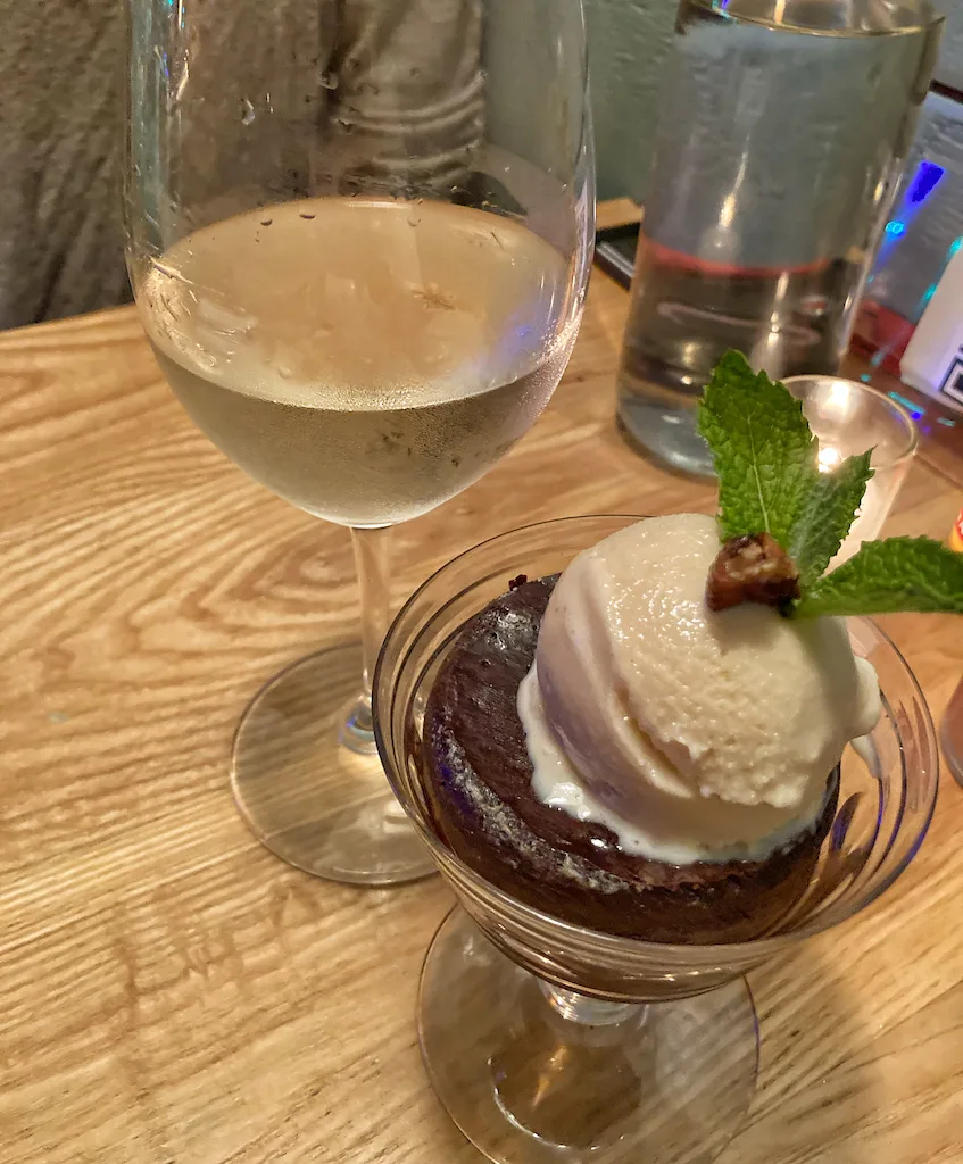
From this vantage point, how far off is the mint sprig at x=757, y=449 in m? 0.268 metres
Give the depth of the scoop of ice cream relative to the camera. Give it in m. 0.252 metres
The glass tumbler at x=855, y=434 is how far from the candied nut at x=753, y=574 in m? 0.177 metres
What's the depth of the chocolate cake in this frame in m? 0.261 metres
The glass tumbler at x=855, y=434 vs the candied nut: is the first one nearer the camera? nope
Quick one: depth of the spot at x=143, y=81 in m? 0.267 metres
